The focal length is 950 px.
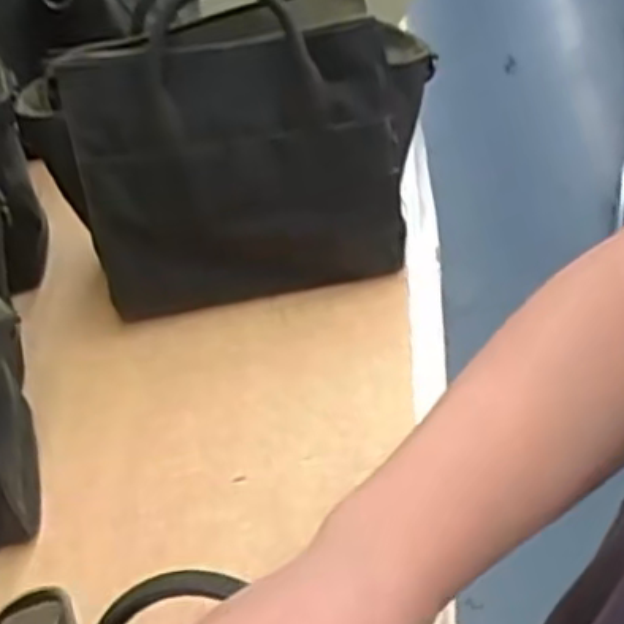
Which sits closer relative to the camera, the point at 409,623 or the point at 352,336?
the point at 409,623

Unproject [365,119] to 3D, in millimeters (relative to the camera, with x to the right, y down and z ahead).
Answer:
(38, -136, 687)

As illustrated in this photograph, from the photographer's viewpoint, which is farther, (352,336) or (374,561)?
(352,336)

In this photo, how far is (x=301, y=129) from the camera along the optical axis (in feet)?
2.242

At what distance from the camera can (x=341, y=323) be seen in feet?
2.446

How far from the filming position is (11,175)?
0.735 m

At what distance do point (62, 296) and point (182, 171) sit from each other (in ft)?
0.639

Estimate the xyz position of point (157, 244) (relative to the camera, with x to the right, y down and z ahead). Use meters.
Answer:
(-0.112, -0.048, 0.698)

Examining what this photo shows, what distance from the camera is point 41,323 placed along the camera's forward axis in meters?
0.768

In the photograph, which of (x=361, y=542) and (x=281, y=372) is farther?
(x=281, y=372)

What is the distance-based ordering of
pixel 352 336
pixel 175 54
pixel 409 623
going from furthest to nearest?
pixel 352 336
pixel 175 54
pixel 409 623

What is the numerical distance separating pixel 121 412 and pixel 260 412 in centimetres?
10.4

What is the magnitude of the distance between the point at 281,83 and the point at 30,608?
0.423m

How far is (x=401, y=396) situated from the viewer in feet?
2.265

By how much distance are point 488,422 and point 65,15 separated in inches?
26.87

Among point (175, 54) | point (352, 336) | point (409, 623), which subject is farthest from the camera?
point (352, 336)

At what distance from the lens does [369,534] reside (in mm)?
316

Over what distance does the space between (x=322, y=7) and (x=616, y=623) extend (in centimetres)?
52.1

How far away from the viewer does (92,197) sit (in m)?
0.675

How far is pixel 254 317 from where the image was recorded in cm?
75.4

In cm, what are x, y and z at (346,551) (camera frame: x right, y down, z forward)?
(1.1, 8.1, 31.3)

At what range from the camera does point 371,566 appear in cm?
30.7
